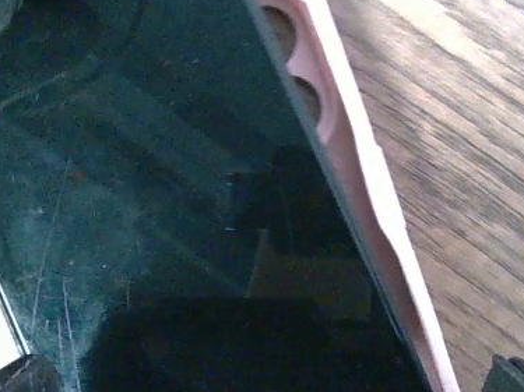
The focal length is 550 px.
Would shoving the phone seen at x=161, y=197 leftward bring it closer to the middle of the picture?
no
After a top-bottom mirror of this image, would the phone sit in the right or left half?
left
